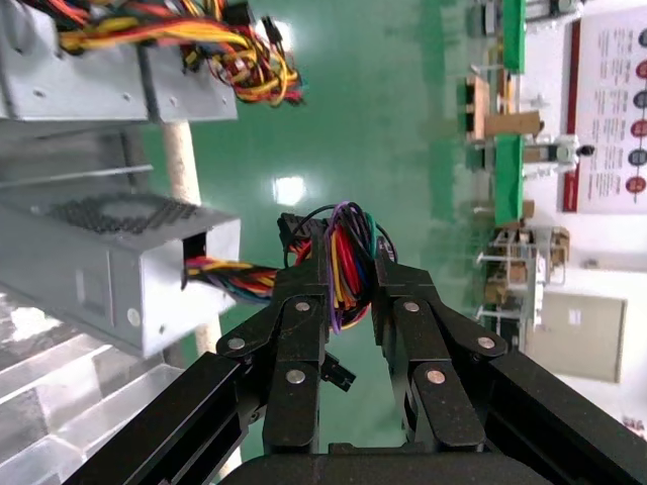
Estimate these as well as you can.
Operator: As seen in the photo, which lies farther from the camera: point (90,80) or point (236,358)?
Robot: point (90,80)
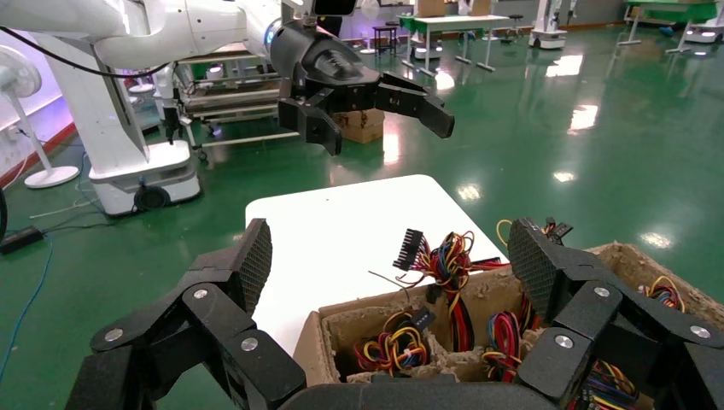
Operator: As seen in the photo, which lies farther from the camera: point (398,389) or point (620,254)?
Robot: point (620,254)
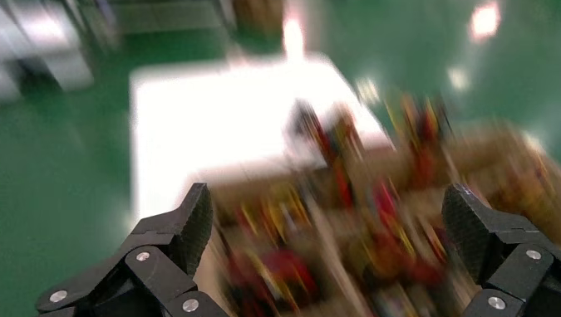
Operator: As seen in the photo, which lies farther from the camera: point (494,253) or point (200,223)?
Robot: point (200,223)
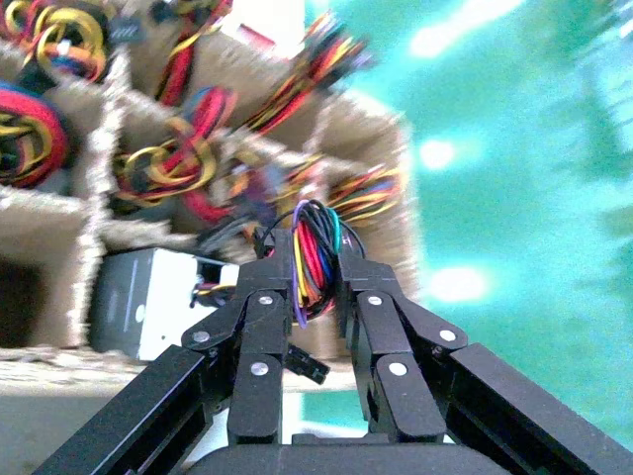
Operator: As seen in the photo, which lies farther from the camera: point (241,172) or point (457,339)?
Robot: point (241,172)
